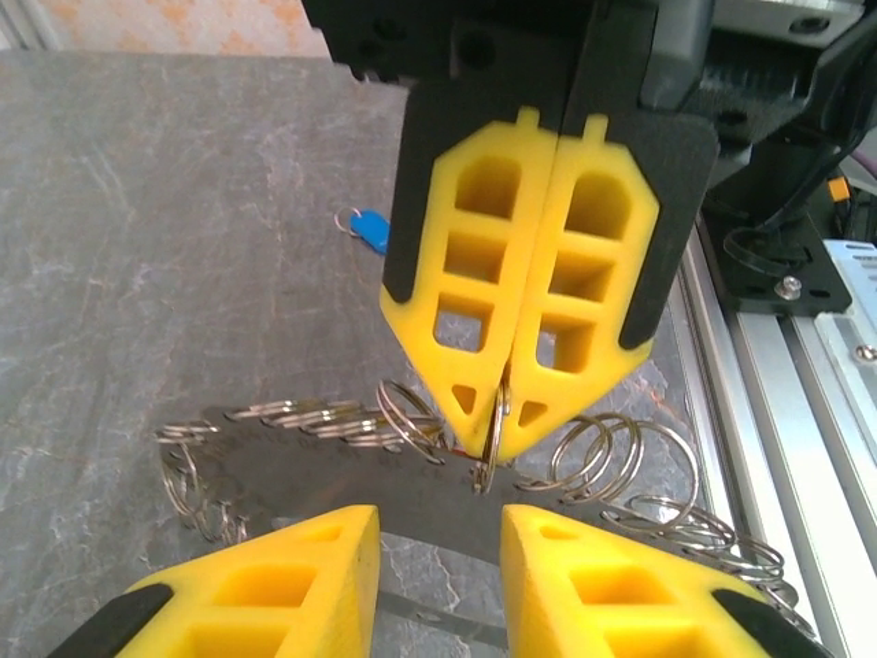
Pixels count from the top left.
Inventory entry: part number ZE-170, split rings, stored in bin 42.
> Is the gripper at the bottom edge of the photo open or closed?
It is open, with a gap between its two yellow fingers.
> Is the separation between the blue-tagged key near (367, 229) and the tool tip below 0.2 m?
Nope
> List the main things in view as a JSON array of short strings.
["yellow and black gripper fingers", "metal rings", "flat grey strip", "blue tag on a ring", "grey marbled surface", "metal rail"]
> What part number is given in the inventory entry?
The part number is ZE-170.
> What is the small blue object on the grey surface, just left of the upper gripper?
A blue tag on a ring
